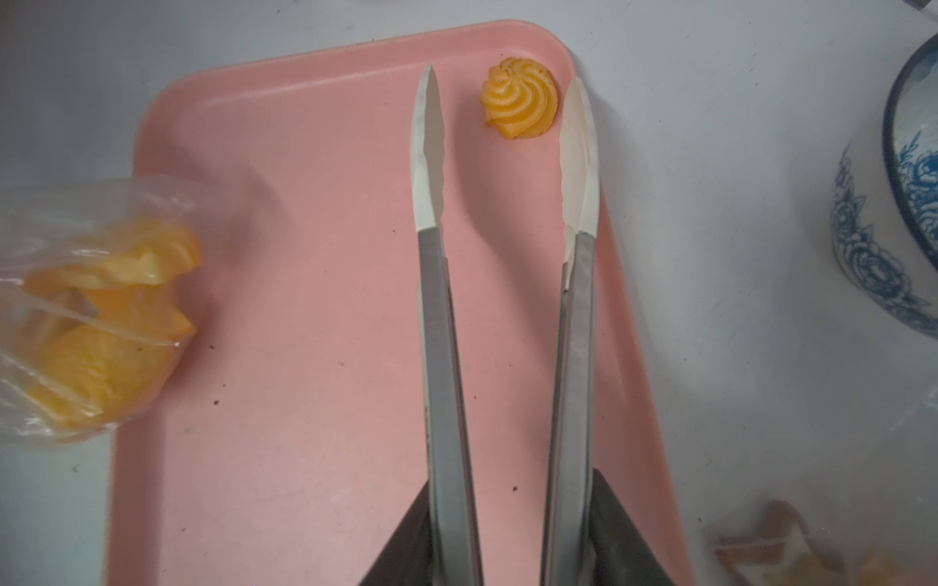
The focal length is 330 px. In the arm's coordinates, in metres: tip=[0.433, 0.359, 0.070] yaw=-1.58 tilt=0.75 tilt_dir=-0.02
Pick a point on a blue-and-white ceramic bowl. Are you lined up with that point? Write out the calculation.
Blue-and-white ceramic bowl: at (867, 181)
Going straight down, the gripper lands at: (494, 467)
Gap right in the image ≈ 0.133 m
Gap up in the image ≈ 0.096 m
Image right, in the arm's axes = (cos(yaw), sin(yaw)) = (cos(-1.58), sin(-1.58)) = (-0.009, -1.000)
Image up, in the arm's axes = (-sin(yaw), cos(yaw)) = (1.000, -0.009)
Move = gap right × image right + gap up × image up = 0.133 × (-0.009, -1.000) + 0.096 × (1.000, -0.009) = (0.095, -0.134) m
Goal = tip + move = (0.433, 0.359) + (0.095, -0.134) = (0.528, 0.225) m
Length of the move = √(0.095² + (-0.134)²) = 0.164 m
Lined up (within 0.02 m)? 0.164 ≥ 0.02, so no
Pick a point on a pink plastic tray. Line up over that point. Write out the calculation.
Pink plastic tray: at (271, 462)
Going straight down, the gripper lands at: (494, 467)
Gap right in the image ≈ -0.094 m
Gap up in the image ≈ 0.001 m
Image right, in the arm's axes = (cos(yaw), sin(yaw)) = (cos(-1.58), sin(-1.58)) = (-0.009, -1.000)
Image up, in the arm's axes = (-sin(yaw), cos(yaw)) = (1.000, -0.009)
Move = gap right × image right + gap up × image up = -0.094 × (-0.009, -1.000) + 0.001 × (1.000, -0.009) = (0.002, 0.094) m
Goal = tip + move = (0.433, 0.359) + (0.002, 0.094) = (0.435, 0.453) m
Length of the move = √(0.002² + 0.094²) = 0.094 m
Lined up before moving (within 0.02 m)? 0.094 ≥ 0.02, so no
